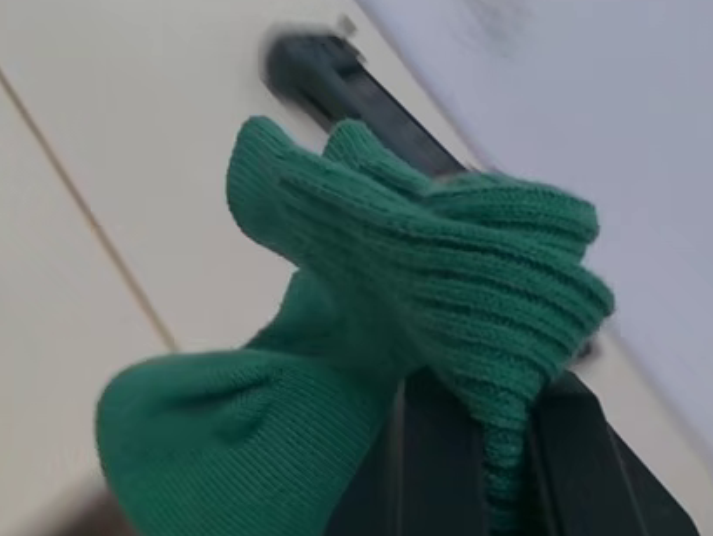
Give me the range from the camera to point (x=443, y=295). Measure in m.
Approximately 0.074 m.

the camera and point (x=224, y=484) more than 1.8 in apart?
Yes.

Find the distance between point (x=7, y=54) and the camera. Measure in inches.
Approximately 14.4 in.

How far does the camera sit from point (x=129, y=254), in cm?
Approximately 33.6 cm.

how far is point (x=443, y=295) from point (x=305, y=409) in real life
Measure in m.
Approximately 0.043 m.

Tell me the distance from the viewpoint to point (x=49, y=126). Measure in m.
Approximately 0.354 m.

